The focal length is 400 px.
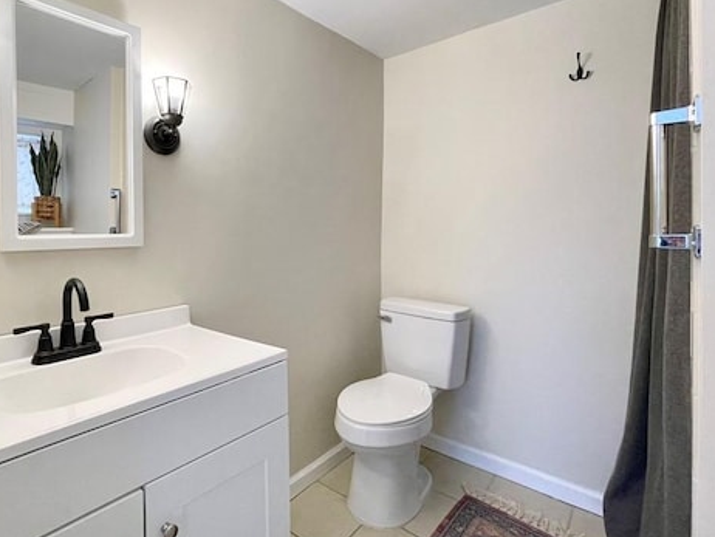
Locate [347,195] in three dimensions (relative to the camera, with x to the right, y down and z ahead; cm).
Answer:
(-7, -38, 207)

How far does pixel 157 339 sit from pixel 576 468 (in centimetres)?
183

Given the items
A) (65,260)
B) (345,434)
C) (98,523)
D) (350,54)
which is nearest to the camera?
(98,523)

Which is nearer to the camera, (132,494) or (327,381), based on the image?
(132,494)

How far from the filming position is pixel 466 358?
2.08 m

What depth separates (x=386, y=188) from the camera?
7.60ft

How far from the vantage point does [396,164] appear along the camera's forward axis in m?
2.26

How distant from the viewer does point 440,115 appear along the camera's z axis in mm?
2095

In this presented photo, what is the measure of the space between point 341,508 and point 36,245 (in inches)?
61.8

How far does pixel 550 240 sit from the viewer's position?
1913mm

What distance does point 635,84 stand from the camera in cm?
168

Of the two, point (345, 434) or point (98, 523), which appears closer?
point (98, 523)

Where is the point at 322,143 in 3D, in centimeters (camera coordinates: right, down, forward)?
(-18, -61, 188)

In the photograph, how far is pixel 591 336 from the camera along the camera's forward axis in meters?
1.88

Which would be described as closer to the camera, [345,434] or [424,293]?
[345,434]

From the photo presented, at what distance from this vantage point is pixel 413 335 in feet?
6.73

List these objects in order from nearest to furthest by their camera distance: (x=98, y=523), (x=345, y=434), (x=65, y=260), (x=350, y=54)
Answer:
(x=98, y=523), (x=65, y=260), (x=345, y=434), (x=350, y=54)

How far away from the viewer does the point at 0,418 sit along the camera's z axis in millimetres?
684

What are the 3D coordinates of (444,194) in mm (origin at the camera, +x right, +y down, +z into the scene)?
(428, -394, 2129)

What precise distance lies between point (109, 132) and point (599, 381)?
6.88ft

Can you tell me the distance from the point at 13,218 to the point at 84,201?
0.65 ft

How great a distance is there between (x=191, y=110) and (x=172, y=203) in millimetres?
339

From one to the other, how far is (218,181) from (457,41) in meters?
1.42
